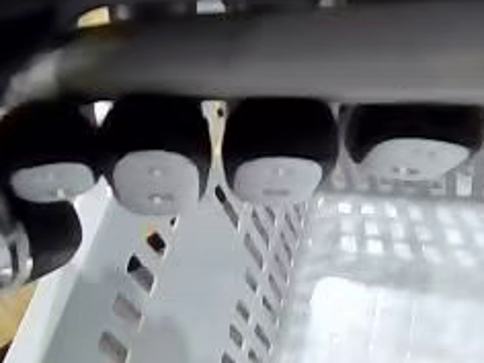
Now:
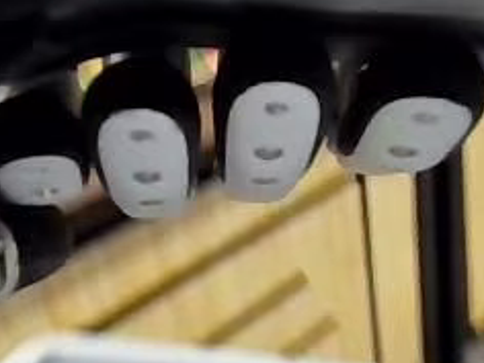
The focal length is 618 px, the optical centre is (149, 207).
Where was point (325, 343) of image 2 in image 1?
hidden
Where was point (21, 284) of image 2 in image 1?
on the gripper
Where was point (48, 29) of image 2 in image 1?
on the gripper
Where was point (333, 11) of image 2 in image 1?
on the gripper
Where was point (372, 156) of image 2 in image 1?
moved
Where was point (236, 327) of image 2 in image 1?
out of view
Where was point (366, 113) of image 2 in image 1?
on the gripper
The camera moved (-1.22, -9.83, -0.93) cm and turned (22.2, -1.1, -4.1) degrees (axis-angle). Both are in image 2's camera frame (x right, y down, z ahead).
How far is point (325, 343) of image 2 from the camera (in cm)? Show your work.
Match in image 1: hidden, so can't triangulate
Depth by eye: about 89.0 cm
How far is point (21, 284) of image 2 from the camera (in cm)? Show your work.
Match in image 1: it moves with the camera, so can't triangulate
Depth by eye: about 10.6 cm
